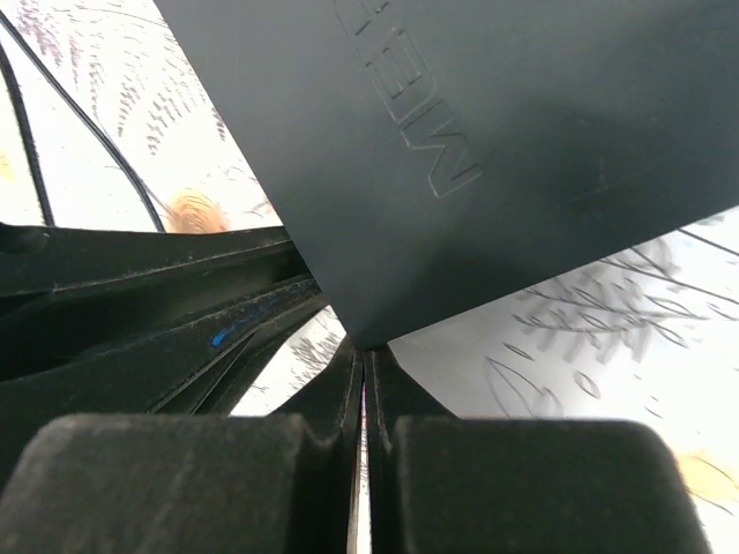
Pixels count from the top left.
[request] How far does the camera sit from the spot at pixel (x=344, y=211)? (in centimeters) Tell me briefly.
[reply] The spot at pixel (x=344, y=211) has a depth from the camera of 10.6 centimeters.
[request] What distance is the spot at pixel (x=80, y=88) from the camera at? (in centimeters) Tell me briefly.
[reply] In this image, the depth of the spot at pixel (x=80, y=88) is roughly 19.5 centimeters.
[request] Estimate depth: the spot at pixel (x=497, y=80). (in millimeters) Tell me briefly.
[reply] In camera coordinates, the spot at pixel (x=497, y=80) has a depth of 78 millimeters.
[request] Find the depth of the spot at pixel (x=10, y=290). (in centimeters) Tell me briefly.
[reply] From the lens, the spot at pixel (x=10, y=290) is about 8.1 centimeters away.
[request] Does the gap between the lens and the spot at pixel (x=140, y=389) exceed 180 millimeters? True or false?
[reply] false
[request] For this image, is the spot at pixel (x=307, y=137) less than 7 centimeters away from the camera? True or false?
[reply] false
